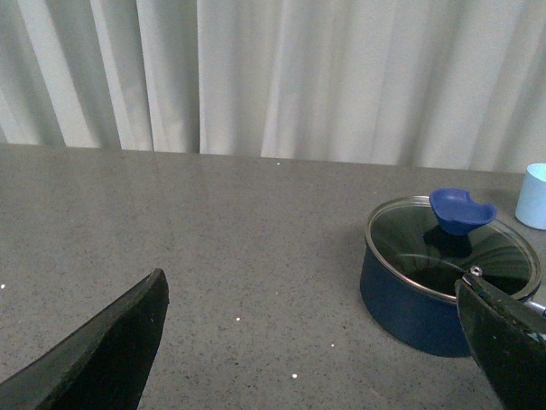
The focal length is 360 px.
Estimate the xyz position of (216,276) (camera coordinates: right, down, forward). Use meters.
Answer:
(-0.070, 0.089, 0.446)

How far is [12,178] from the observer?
667mm

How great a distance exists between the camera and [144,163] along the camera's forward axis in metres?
0.729

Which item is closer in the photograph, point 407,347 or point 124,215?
point 407,347

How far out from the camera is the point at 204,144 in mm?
742

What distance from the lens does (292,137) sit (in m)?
0.724

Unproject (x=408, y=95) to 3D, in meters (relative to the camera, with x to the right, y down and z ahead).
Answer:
(0.248, -0.200, 0.656)

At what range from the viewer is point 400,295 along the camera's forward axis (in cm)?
33.7

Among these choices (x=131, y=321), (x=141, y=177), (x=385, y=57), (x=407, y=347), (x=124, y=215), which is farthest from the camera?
(x=141, y=177)

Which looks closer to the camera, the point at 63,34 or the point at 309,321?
the point at 309,321

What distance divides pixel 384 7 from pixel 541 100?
0.348 meters

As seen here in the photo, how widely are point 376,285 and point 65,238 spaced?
0.430 meters

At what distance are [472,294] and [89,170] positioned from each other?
73.5 cm

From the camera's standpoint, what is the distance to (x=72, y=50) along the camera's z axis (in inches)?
26.46

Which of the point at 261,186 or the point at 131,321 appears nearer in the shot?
the point at 131,321

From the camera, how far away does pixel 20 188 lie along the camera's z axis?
63.6 cm

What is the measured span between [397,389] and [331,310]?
0.105 meters

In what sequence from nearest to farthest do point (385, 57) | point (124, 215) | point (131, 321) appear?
point (131, 321), point (124, 215), point (385, 57)

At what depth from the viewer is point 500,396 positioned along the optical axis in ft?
0.273

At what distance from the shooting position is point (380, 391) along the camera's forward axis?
1.060 ft

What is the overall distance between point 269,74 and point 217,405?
0.541 m

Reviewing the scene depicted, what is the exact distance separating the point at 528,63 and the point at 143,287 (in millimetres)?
759

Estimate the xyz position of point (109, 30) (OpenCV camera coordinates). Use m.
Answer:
(-0.280, -0.300, 0.618)
